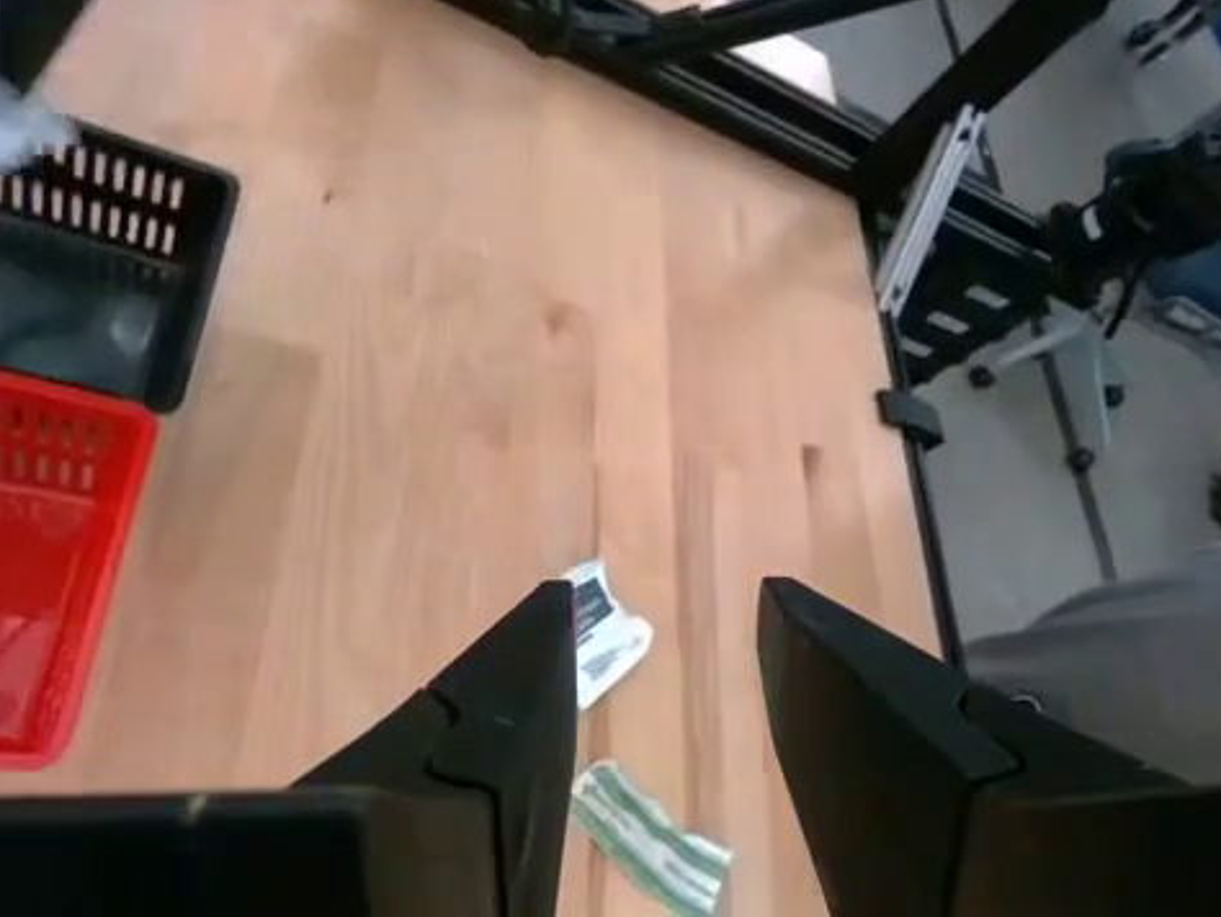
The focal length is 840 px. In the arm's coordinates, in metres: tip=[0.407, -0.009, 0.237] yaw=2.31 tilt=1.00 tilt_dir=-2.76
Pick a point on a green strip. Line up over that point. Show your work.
Green strip: pixel (653, 835)
Spot straight below the gripper: (289, 836)
Gap right in the picture ≈ 0.145 m
Gap up in the picture ≈ 0.010 m
Picture right, in the arm's axes = (cos(yaw), sin(yaw)) = (cos(2.31), sin(2.31)) = (-0.674, 0.739)
Picture up, in the arm's axes = (-sin(yaw), cos(yaw)) = (-0.739, -0.674)
Move = gap right * picture right + gap up * picture up = 0.145 * (-0.674, 0.739) + 0.010 * (-0.739, -0.674) = (-0.105, 0.100) m
New position = tip + move = (0.407, -0.009) + (-0.105, 0.100) = (0.302, 0.091) m
Distance to move = sqrt((-0.105)^2 + 0.100^2) = 0.145 m
Lined up already (within 0.02 m)? 0.145 >= 0.02, so no
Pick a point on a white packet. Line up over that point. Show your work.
White packet: pixel (601, 637)
Spot straight below the gripper: (289, 836)
Gap right in the picture ≈ 0.118 m
Gap up in the picture ≈ 0.090 m
Picture right, in the arm's axes = (cos(yaw), sin(yaw)) = (cos(2.31), sin(2.31)) = (-0.674, 0.739)
Picture up, in the arm's axes = (-sin(yaw), cos(yaw)) = (-0.739, -0.674)
Move = gap right * picture right + gap up * picture up = 0.118 * (-0.674, 0.739) + 0.090 * (-0.739, -0.674) = (-0.146, 0.027) m
New position = tip + move = (0.407, -0.009) + (-0.146, 0.027) = (0.261, 0.018) m
Distance to move = sqrt((-0.146)^2 + 0.027^2) = 0.148 m
Lined up already (within 0.02 m)? 0.148 >= 0.02, so no
